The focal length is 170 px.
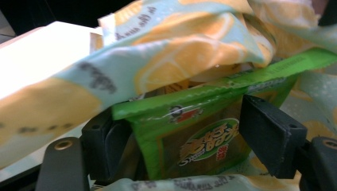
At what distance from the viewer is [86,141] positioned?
6.5cm

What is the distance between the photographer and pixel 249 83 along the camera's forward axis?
7.8 centimetres

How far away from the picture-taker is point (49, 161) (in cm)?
5.5

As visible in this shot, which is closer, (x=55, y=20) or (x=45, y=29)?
(x=45, y=29)

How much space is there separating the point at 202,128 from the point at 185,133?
1.0cm

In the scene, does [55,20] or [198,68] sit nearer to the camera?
[198,68]

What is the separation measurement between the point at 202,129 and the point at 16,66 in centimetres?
35.7

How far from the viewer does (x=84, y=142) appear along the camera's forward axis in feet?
0.22

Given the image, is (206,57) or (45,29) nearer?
(206,57)

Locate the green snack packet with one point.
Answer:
(187, 139)

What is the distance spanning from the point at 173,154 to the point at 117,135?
1.39 inches

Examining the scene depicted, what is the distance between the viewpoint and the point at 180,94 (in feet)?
0.23

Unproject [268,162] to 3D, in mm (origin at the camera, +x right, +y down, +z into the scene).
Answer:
(45, 30, 77)

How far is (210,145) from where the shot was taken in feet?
0.35

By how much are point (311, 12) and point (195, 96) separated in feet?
0.27

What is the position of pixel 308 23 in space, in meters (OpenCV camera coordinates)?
(0.077, -0.040, 0.094)

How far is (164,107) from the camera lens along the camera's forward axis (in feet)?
0.22

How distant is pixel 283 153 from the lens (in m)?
0.07
